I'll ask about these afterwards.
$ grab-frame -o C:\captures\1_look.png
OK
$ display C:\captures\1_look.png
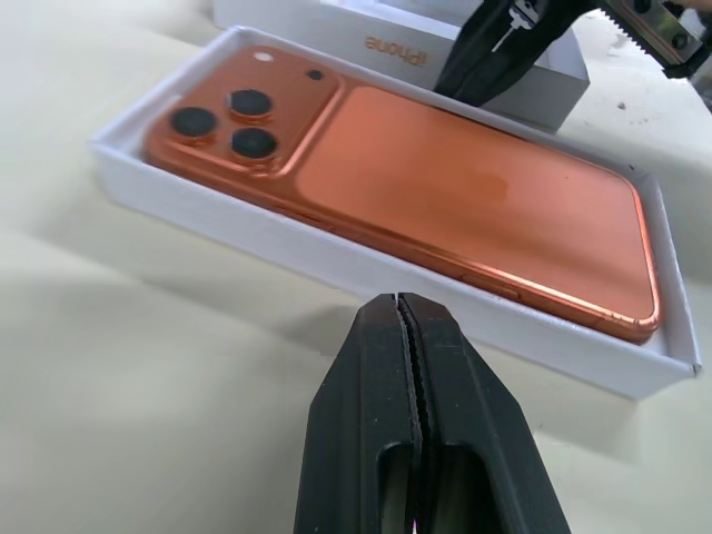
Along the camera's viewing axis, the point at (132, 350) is eleven centimetres out.
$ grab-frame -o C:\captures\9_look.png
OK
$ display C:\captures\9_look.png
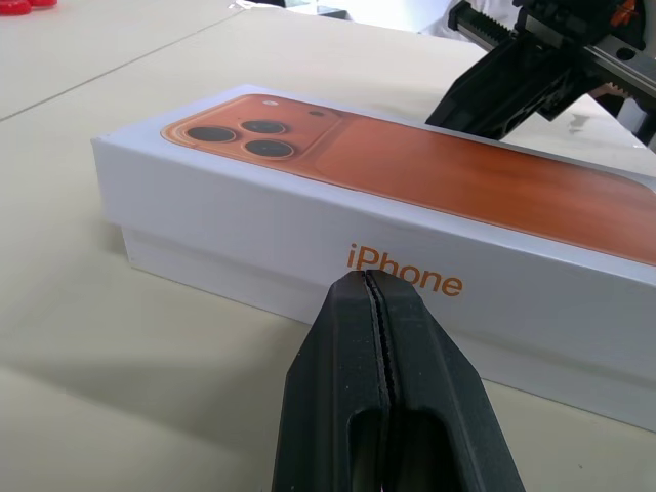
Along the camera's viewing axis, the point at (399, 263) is ten centimetres out.
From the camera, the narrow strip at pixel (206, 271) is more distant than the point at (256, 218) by two centimetres.
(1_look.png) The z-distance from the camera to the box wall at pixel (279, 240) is thirteen centimetres.
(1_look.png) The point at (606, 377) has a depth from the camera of thirteen centimetres.
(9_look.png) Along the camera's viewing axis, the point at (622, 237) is eleven centimetres out.
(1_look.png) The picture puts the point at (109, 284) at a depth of twelve centimetres.
